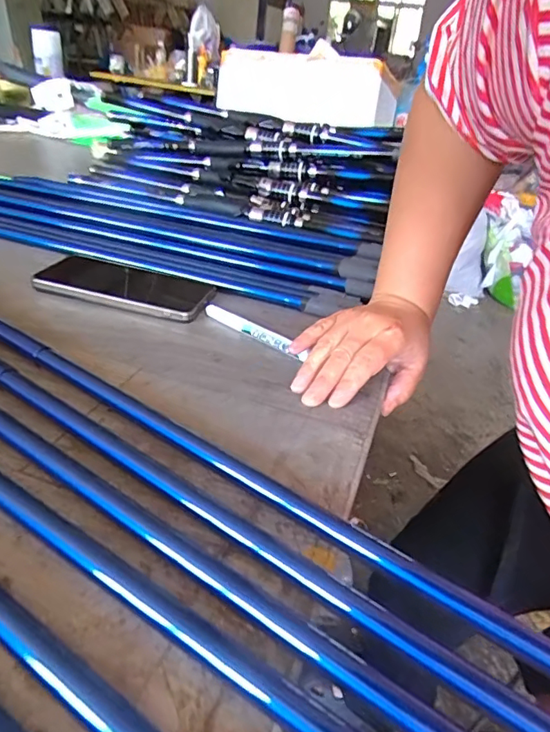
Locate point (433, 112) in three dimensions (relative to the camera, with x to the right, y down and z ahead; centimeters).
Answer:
(12.8, -20.5, 41.6)

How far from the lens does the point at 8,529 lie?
252 millimetres

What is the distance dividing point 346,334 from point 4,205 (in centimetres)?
47.2

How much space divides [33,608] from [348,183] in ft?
2.322

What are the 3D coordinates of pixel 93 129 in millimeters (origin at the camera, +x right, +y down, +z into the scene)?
(-414, -540, 1173)

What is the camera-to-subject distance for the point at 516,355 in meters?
0.315

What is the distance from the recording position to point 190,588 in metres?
0.237

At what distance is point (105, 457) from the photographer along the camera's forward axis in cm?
30.3

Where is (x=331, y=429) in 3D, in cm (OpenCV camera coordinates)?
(3.9, 4.4, 35.3)

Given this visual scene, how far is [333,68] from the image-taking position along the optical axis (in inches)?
39.01

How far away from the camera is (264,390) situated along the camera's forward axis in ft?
1.266

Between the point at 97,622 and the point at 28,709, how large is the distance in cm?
3.8

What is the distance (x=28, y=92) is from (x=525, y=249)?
2239mm

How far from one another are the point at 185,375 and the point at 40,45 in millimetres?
1352

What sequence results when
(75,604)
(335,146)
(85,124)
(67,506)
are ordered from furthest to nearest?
(85,124) → (335,146) → (67,506) → (75,604)

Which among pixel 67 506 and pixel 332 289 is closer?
pixel 67 506

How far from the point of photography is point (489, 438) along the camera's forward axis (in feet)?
5.518

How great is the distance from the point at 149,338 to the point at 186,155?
53.8 centimetres

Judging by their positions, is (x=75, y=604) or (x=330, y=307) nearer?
(x=75, y=604)

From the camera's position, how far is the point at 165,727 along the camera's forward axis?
0.624 ft

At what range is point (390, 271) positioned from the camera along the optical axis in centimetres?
45.3

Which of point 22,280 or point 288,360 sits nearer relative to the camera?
point 288,360

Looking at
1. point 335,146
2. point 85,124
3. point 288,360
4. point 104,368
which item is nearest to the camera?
point 104,368
